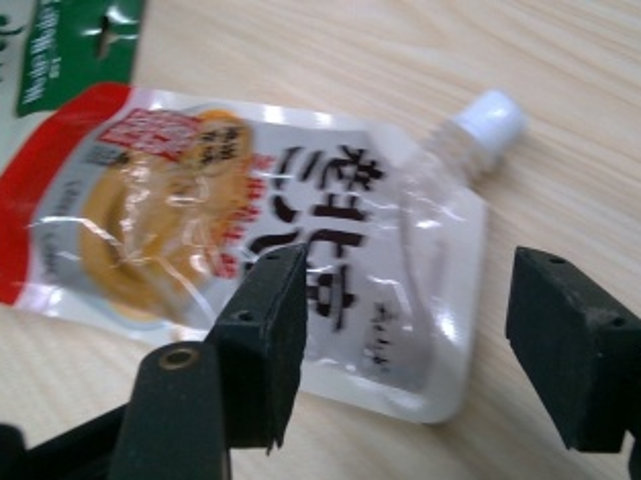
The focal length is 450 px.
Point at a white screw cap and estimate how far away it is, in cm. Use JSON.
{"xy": [490, 117], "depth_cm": 13.8}
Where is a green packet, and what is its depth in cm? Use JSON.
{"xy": [23, 52], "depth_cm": 19.4}
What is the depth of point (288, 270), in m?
0.085
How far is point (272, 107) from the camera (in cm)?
16.2
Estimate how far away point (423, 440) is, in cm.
12.1
